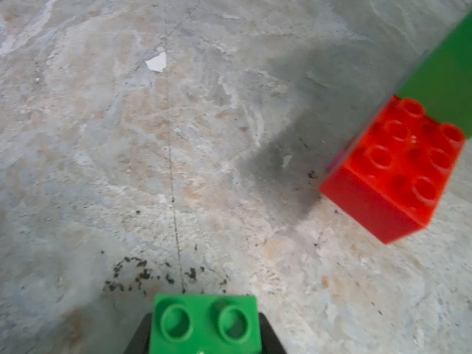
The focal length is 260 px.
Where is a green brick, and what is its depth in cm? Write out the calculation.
Position in the image: (204, 346)
Opposite edges: (149, 347), (261, 347)
Size in pixels = 261 − 149 = 112 px
Real size ≈ 3.1 cm
Distance = focal length × real size ÷ size in pixels = 260 × 3.1 ÷ 112 = 7.2 cm
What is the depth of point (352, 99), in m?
0.197
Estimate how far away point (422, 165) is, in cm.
9.4
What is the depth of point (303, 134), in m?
0.176
